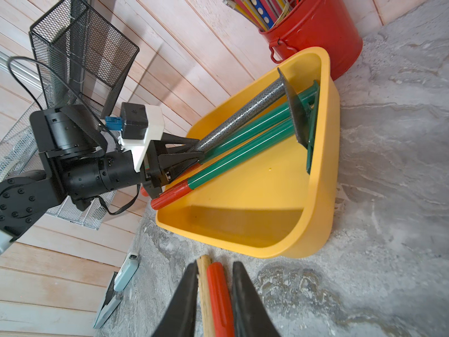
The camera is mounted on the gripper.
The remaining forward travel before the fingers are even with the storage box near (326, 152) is 3.8 inches.
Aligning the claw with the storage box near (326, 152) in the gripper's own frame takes 3.9 inches to the right and 0.9 inches up.
